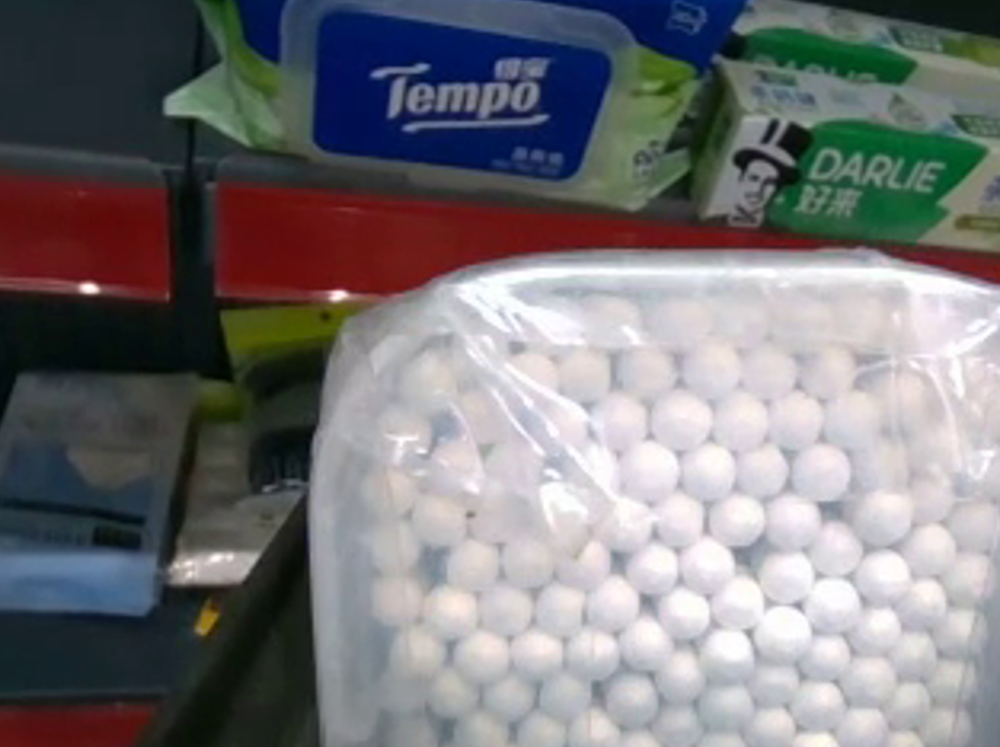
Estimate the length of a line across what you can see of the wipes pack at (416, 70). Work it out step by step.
True size ~ 16.1 cm
Opposite edges: (228, 70), (704, 70)
Apparent size = 704 - 228 = 476 px
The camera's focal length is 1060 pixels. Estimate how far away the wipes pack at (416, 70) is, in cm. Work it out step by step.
Distance = focal length * true size / apparent size = 1060 * 16.1 / 476 = 35.9 cm
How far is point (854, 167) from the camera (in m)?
0.417
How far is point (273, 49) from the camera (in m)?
0.341
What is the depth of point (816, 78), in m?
0.422
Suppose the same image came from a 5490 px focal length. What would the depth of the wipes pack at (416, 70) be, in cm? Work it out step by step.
Distance = focal length * true size / apparent size = 5490 * 16.1 / 476 = 185.7 cm
